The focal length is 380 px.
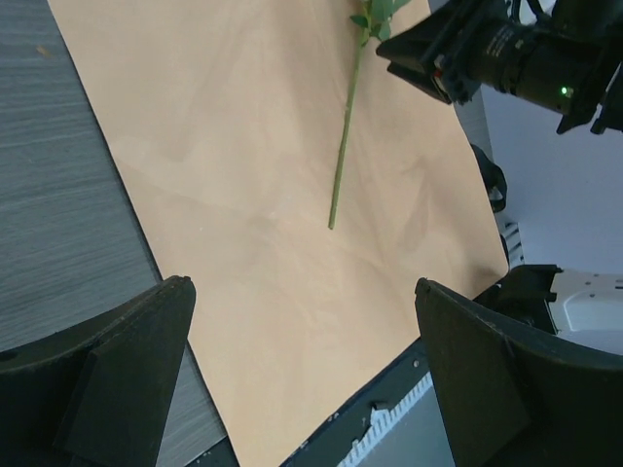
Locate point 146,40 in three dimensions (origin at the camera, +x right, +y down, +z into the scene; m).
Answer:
(-0.129, -0.152, 0.294)

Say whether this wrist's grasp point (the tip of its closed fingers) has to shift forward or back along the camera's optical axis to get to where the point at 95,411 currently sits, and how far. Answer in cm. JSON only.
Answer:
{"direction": "back", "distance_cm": 7.0}

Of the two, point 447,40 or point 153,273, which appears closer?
point 153,273

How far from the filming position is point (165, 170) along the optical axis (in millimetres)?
299

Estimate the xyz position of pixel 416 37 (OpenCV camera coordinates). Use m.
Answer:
(0.105, -0.201, 0.385)

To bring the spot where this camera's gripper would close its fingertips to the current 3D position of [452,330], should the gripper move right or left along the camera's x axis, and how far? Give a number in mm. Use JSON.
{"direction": "right", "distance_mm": 44}

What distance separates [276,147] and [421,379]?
368 millimetres

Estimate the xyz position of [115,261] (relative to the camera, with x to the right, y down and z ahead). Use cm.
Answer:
(-14.1, 1.8, 27.2)

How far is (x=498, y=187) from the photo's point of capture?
0.701 m

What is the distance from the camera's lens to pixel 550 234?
29.70 inches

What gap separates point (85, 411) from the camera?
0.076m

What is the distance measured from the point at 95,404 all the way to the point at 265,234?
0.927 feet

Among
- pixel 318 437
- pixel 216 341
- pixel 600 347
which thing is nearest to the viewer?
pixel 216 341

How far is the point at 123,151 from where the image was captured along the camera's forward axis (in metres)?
0.277

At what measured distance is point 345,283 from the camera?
1.406 feet

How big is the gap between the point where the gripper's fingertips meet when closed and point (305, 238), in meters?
0.244

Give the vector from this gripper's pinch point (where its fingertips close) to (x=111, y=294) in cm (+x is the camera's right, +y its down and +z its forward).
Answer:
(-13.9, 2.3, 11.9)

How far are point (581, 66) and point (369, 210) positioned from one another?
0.244 metres

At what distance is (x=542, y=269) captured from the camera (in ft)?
1.611

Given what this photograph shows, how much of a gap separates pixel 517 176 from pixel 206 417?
71.9 cm

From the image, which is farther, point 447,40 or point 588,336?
point 588,336

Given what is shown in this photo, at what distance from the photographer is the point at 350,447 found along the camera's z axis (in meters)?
0.420

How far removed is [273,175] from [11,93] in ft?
0.667

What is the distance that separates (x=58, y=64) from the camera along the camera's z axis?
254 millimetres

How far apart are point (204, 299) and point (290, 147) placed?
0.172 m

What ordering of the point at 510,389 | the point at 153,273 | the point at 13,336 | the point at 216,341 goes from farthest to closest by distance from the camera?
the point at 216,341 > the point at 153,273 > the point at 13,336 > the point at 510,389

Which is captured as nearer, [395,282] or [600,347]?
[395,282]
